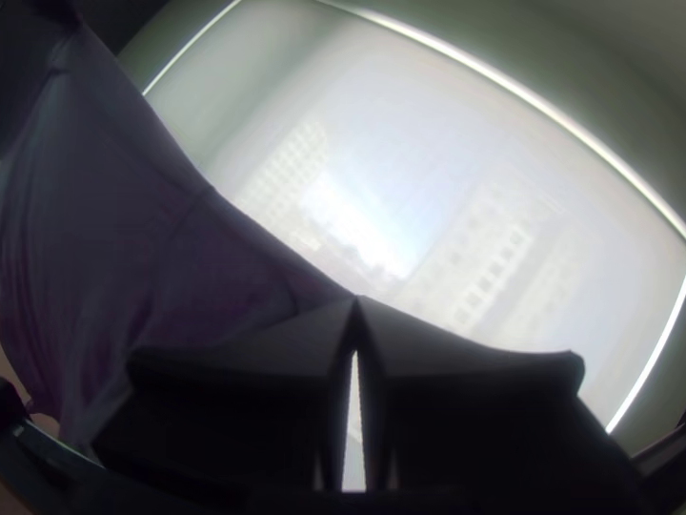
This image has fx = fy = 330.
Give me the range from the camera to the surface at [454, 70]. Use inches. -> 30.8 in
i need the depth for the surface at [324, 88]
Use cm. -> 86.1 cm
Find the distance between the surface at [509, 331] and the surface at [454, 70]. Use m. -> 0.719 m
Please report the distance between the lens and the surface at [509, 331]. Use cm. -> 67.8 cm
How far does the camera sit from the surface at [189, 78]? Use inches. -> 39.3 in
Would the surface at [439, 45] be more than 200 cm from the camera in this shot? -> no
